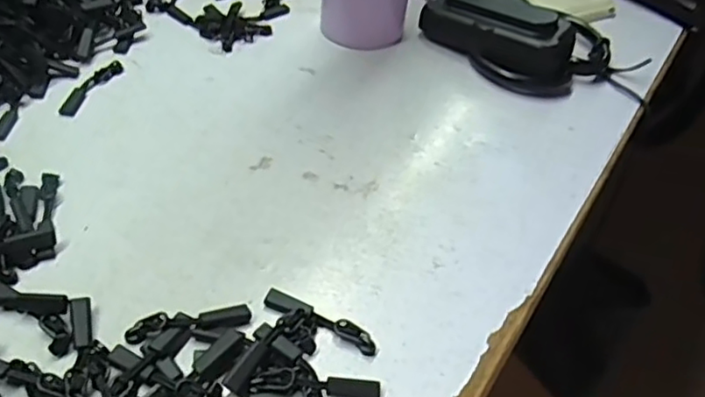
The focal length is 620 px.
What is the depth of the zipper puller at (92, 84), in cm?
41.2
